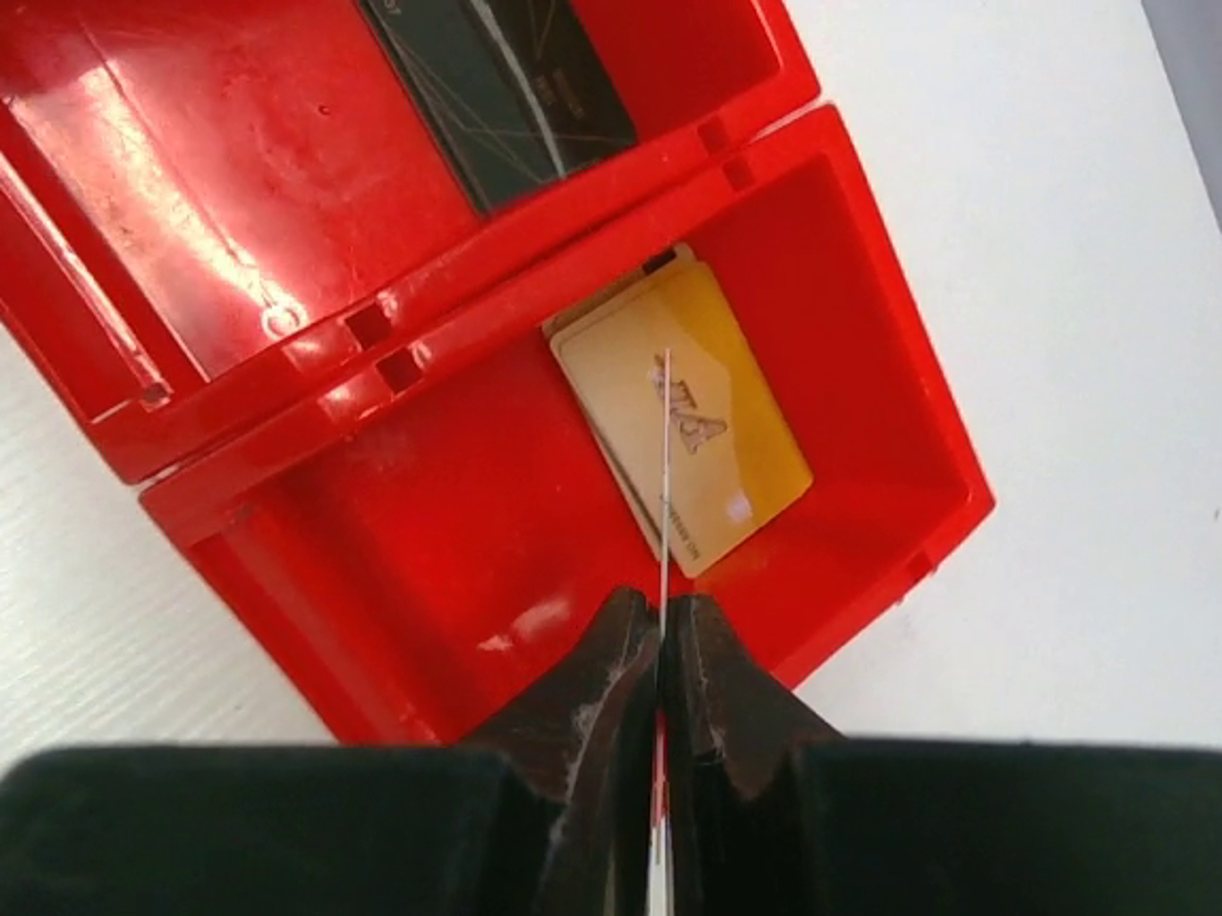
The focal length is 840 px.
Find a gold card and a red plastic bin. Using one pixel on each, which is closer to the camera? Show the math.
Gold card: pixel (738, 468), depth ≈ 27.6 cm
Red plastic bin: pixel (417, 532), depth ≈ 23.7 cm
Depths: 23.7 < 27.6
Closer to the camera: red plastic bin
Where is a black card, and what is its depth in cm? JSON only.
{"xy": [506, 79], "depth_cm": 23.6}
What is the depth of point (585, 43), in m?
0.244
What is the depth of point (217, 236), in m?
0.209
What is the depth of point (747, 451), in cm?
27.7
